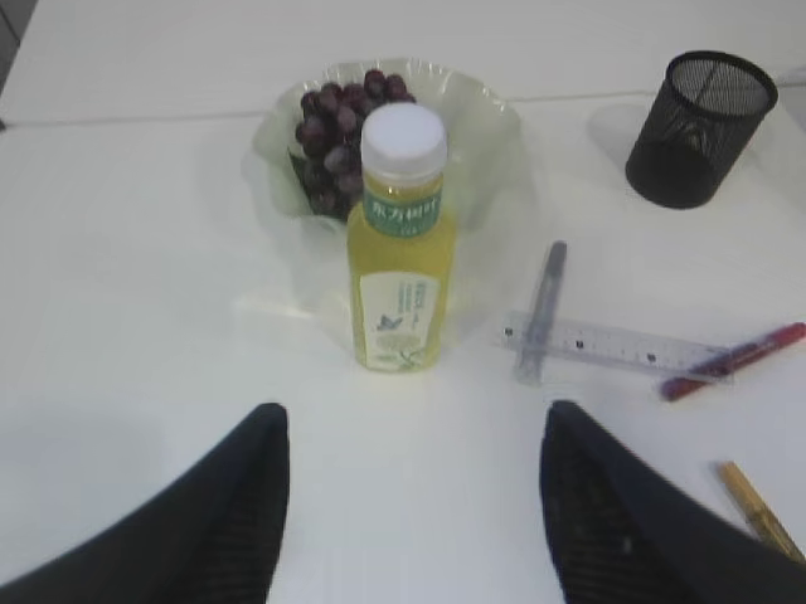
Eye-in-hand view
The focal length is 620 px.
By how much, and which way, is the pen at (x=746, y=355) off to the side of the gripper?
1. right by 9.4 inches
2. left by 9.4 inches
Answer: 1.
sideways move needed to align with the bottle?
Answer: Left by 0.2 inches.
